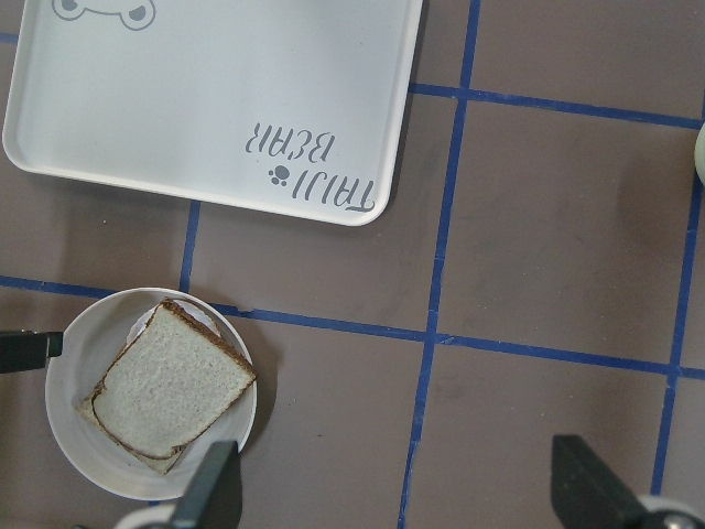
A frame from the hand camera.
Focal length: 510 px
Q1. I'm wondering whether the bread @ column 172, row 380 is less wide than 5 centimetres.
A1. no

